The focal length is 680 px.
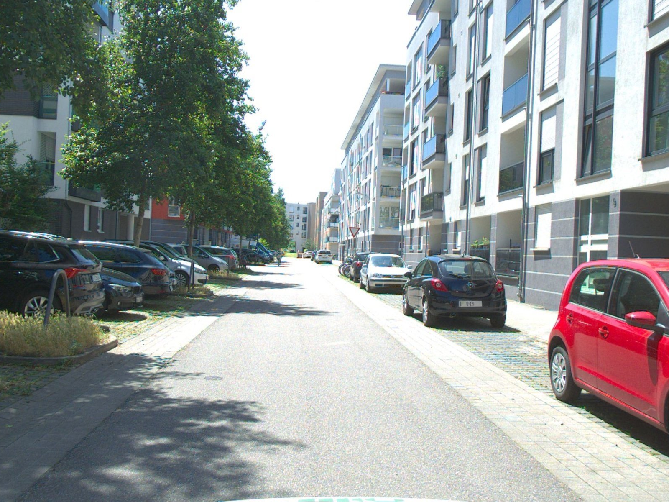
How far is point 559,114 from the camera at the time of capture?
66.2 ft

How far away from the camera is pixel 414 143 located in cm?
4516

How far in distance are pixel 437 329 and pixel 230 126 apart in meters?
22.3

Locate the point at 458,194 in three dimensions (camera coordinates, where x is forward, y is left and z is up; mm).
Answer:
(32094, -5841, 2532)

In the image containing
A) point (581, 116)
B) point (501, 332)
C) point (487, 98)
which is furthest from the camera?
point (487, 98)

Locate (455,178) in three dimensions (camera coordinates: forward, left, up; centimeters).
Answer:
(3272, -582, 332)

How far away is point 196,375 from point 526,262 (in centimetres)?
1658

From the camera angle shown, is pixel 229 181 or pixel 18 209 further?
pixel 229 181

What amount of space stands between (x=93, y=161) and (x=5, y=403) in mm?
14080

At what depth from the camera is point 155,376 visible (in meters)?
7.85

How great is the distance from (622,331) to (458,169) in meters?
26.8

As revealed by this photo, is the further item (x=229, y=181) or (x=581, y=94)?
(x=229, y=181)

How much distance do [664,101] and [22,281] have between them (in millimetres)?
13616

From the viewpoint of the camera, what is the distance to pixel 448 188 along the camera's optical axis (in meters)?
34.5

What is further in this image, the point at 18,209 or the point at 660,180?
the point at 18,209

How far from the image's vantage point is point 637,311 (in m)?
5.54

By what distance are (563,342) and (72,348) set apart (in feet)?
19.5

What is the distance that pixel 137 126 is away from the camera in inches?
857

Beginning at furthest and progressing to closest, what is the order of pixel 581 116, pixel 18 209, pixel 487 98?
pixel 487 98
pixel 18 209
pixel 581 116

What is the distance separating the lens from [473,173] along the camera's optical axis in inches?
1164

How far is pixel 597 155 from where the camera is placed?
18163 millimetres

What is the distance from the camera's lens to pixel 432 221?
123 ft

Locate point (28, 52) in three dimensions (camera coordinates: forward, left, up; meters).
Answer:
(8.35, 3.84, 2.37)
